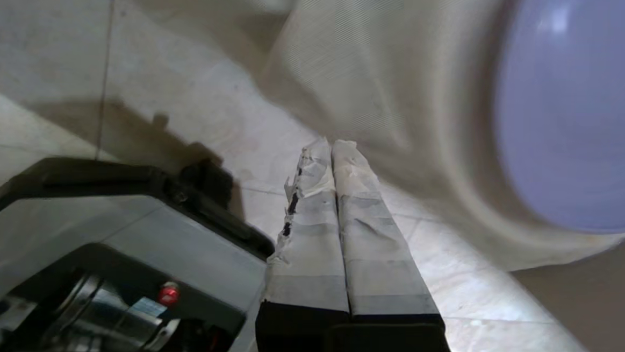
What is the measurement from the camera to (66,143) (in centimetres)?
58.3

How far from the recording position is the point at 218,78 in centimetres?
58.8

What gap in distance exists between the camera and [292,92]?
185 mm

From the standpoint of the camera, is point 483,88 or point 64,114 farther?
point 64,114

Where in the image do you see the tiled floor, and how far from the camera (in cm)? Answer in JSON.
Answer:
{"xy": [182, 110], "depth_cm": 60.5}

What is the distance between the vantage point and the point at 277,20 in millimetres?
151

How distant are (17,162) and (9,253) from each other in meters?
0.260

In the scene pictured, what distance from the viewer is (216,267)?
0.474 m

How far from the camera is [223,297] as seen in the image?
50.5cm

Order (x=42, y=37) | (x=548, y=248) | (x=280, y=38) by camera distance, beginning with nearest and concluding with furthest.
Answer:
1. (x=280, y=38)
2. (x=548, y=248)
3. (x=42, y=37)

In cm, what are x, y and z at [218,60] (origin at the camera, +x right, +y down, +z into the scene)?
(-15.6, -19.1, 57.1)

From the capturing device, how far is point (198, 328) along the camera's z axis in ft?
1.850

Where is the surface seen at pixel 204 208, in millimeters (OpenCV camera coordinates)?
(-145, 43, 465)

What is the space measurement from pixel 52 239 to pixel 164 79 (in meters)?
0.297

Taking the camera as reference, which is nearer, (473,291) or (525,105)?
(525,105)

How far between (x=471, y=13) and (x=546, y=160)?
0.310ft

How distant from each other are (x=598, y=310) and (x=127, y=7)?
635mm

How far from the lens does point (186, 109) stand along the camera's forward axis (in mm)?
605
